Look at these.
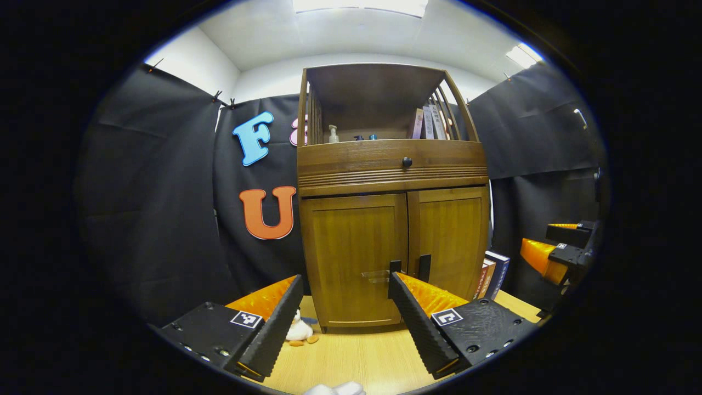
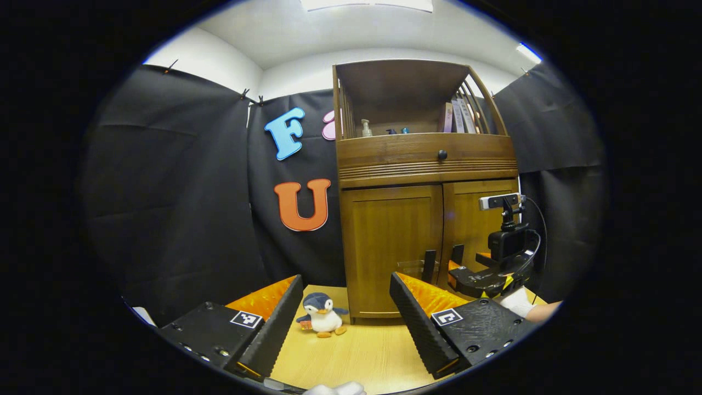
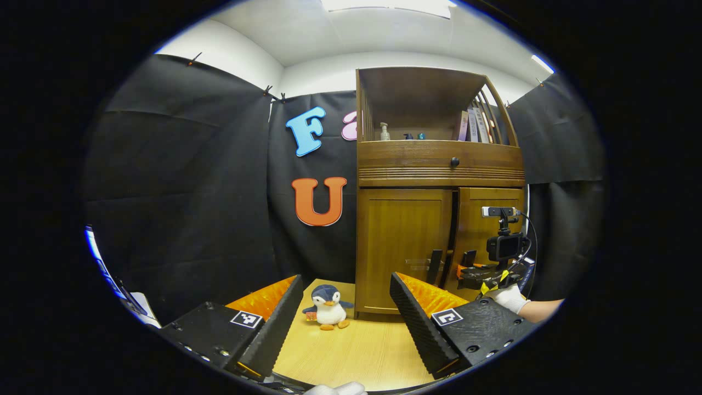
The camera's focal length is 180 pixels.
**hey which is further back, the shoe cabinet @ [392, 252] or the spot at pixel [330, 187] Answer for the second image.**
The spot at pixel [330, 187].

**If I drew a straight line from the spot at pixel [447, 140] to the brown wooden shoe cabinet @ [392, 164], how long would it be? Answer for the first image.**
19.0 cm.

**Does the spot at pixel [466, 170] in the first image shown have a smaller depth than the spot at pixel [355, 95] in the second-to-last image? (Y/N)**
Y.

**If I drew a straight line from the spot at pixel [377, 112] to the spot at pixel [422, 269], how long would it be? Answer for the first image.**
78.3 cm.

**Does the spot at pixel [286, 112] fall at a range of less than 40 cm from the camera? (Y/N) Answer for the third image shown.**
N.

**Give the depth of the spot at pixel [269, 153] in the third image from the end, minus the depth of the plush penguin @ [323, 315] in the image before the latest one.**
37.2 cm.

